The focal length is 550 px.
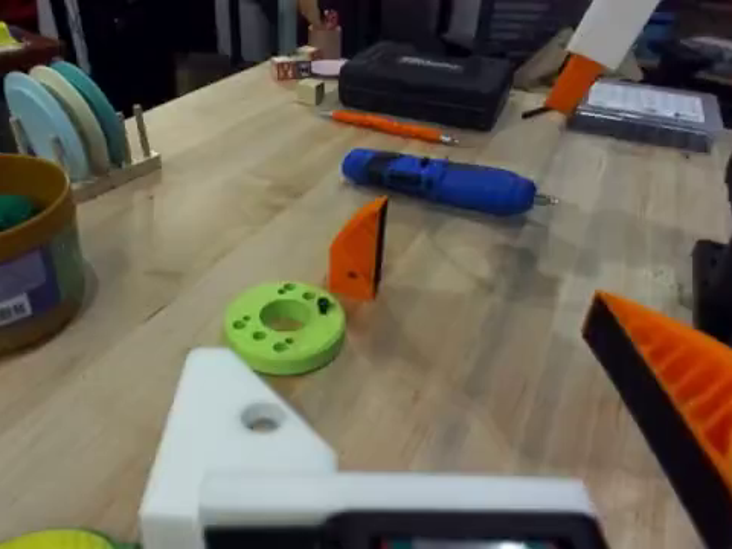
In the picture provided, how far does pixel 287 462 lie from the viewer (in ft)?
0.432

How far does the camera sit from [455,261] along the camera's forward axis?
1.697ft

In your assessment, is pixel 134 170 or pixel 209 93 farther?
pixel 209 93

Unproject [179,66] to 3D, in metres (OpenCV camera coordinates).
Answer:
(-0.874, -0.972, 2.560)

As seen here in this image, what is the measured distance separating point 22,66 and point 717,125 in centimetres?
152.9

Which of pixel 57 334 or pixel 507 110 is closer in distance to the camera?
pixel 57 334

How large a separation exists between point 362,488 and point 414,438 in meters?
0.245

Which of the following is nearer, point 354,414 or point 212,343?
point 354,414

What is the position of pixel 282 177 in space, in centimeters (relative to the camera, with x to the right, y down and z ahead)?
(-9.7, -11.3, 64.3)

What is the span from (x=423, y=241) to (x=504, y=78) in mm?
396

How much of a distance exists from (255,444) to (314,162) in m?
0.573

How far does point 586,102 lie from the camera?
0.819 metres

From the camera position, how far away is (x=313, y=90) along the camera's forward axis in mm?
838

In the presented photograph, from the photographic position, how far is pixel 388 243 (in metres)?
0.535

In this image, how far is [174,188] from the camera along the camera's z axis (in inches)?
23.91

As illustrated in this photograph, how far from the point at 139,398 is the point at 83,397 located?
0.038 m

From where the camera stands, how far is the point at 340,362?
0.402 meters

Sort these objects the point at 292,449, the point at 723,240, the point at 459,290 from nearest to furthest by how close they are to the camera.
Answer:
the point at 292,449, the point at 459,290, the point at 723,240

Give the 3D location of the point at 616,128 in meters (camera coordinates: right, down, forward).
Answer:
(0.344, -0.200, 0.787)

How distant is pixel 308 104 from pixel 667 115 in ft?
1.657

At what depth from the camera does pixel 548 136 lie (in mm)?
785

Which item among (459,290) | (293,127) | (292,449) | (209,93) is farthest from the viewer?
(209,93)

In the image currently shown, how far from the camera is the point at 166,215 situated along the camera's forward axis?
1.828ft
